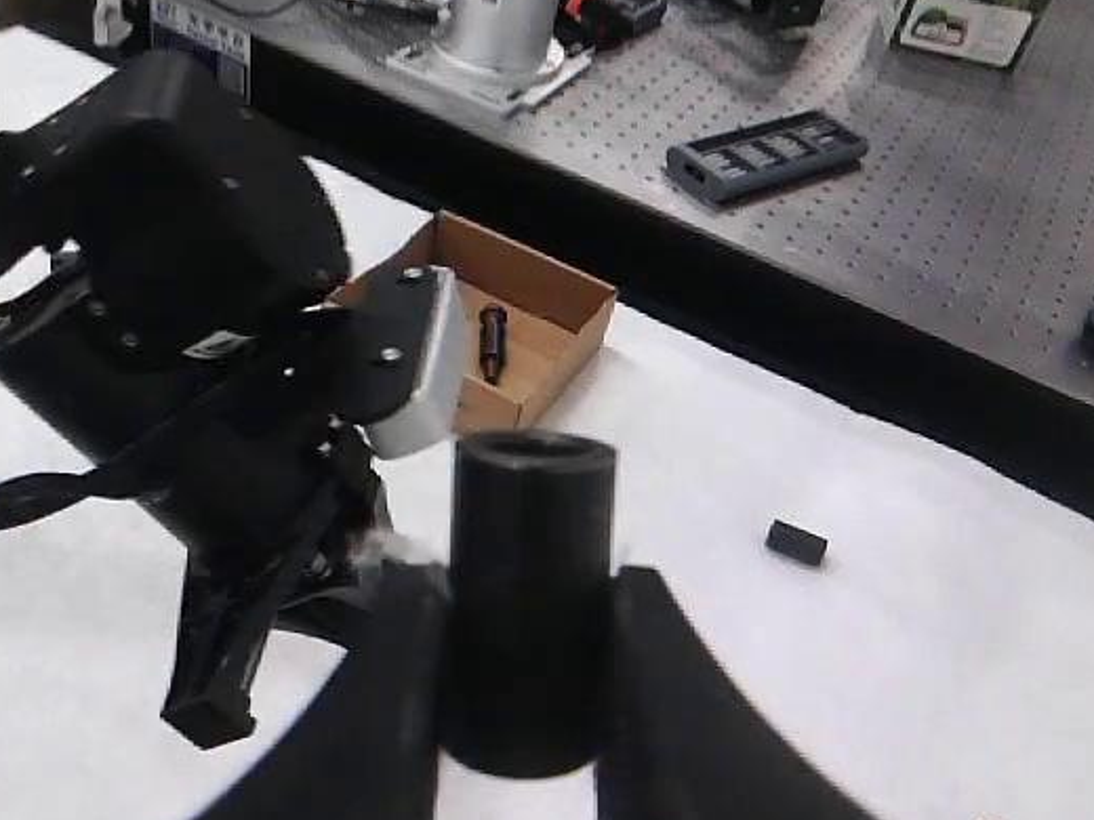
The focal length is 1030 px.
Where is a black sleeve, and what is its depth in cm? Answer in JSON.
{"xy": [533, 537], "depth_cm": 10.9}
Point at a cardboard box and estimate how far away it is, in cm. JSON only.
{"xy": [556, 291], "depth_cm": 74.2}
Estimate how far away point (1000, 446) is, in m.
0.76
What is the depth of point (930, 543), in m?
0.66
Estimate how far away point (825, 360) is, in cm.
79.0
